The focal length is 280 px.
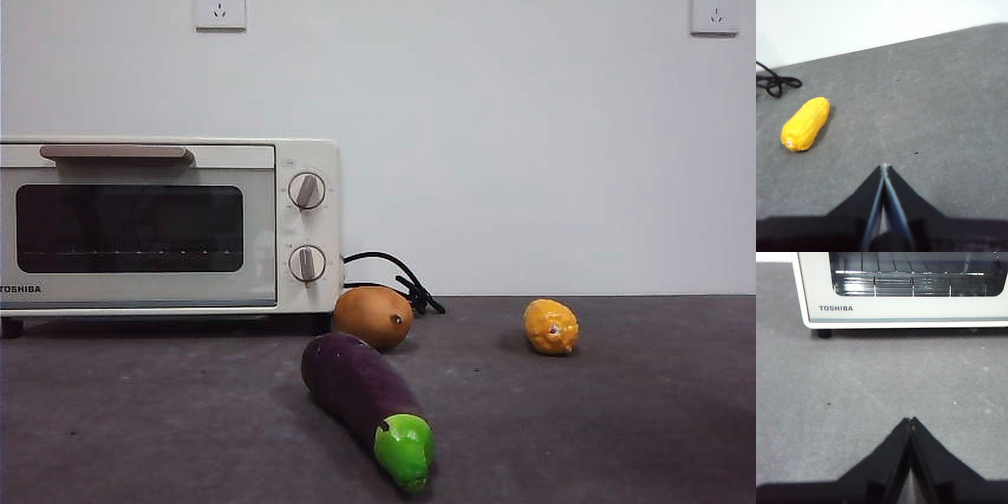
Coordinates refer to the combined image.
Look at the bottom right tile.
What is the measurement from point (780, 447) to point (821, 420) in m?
0.043

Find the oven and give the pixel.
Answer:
(930,269)

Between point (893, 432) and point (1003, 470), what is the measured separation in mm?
166

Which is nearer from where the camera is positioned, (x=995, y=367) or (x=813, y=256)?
(x=813, y=256)

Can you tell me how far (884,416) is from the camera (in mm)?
285

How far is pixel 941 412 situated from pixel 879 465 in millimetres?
209

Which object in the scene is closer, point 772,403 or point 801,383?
point 772,403

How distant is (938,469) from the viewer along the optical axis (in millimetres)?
83

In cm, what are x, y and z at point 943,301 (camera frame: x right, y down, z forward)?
(8.2, -10.3, 36.8)

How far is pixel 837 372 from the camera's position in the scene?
1.127 feet

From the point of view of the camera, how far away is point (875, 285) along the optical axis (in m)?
0.353

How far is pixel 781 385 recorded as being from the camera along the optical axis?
324 mm

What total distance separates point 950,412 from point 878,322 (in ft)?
0.518

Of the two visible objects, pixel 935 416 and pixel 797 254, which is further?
pixel 797 254

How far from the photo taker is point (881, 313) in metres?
0.373

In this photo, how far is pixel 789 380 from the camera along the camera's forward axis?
33.2 cm

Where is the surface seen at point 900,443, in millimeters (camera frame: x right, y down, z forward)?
(7, 24, 103)

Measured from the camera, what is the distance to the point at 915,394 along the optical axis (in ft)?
1.020
